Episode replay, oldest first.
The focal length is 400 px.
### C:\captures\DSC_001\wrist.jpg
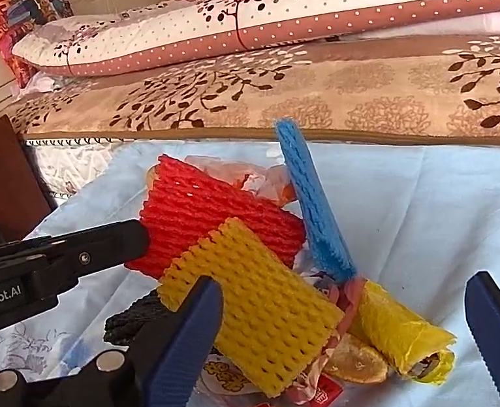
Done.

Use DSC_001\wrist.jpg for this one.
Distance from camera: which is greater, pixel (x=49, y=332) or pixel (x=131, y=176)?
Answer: pixel (x=131, y=176)
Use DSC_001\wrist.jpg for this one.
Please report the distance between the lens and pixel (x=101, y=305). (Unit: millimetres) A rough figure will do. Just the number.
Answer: 309
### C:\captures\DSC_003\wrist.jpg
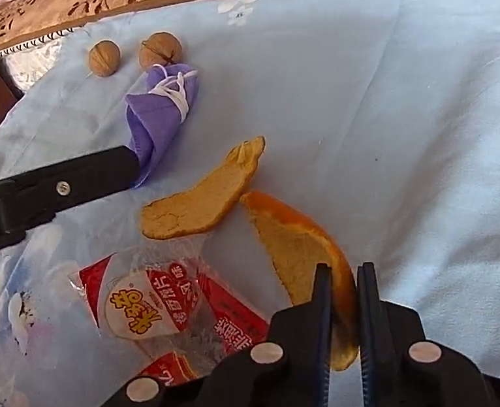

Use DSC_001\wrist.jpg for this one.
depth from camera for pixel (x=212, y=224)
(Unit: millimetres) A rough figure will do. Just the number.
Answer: 216
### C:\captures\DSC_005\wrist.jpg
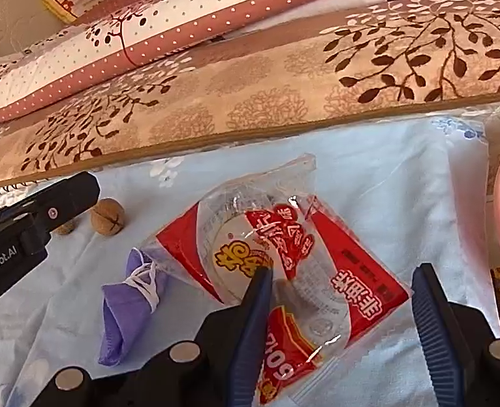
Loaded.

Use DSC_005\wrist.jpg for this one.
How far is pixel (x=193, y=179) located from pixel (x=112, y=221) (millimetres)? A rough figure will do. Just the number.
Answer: 90
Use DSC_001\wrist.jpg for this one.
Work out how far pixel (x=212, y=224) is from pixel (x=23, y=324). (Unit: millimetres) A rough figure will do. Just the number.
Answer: 232
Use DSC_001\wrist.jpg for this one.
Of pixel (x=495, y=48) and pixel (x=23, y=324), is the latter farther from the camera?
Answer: no
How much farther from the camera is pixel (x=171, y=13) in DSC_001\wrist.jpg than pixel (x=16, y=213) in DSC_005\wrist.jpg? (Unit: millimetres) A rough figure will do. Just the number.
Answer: 729
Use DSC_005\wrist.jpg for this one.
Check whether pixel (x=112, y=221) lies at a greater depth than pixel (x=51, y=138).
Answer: no
